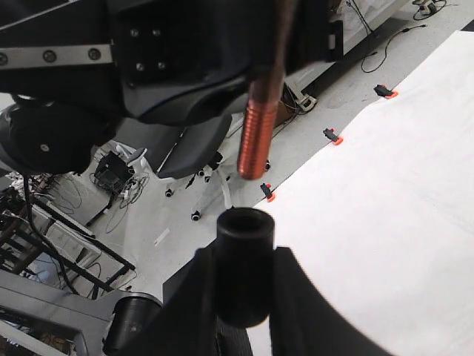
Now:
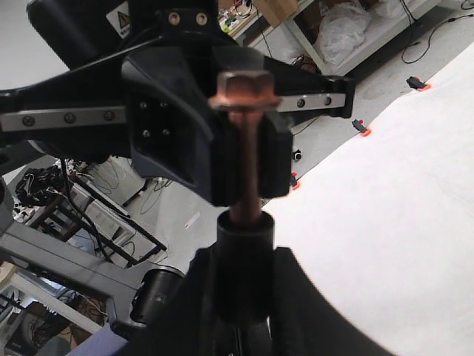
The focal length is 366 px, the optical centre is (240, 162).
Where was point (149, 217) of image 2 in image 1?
[116, 236]
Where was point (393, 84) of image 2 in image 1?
[355, 93]
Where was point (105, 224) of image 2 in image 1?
[68, 246]
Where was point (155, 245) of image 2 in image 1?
[122, 265]
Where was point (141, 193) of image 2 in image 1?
[105, 211]
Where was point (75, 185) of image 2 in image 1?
[34, 206]
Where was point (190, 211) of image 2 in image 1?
[159, 228]
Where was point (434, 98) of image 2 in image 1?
[403, 105]
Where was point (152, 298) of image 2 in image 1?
[126, 328]
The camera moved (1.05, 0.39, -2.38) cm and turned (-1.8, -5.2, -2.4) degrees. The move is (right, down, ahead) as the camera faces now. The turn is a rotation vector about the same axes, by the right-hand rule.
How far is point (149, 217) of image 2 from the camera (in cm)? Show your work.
Match in image 1: (116, 236)
Lens distortion: small
With the camera's turn undone = (116, 236) rotated by (1.8, 5.2, 2.4) degrees = (150, 218)
Shift in x = 150 - 149 = 1 px, too small to triangulate
Depth by eye ~ 349.3 cm
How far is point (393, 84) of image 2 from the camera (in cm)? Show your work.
Match in image 1: (355, 93)
Lens distortion: small
With the camera's turn undone = (355, 93) rotated by (1.8, 5.2, 2.4) degrees = (397, 84)
Shift in x = 397 - 393 = 4 px, too small to triangulate
Depth by eye ~ 217.7 cm
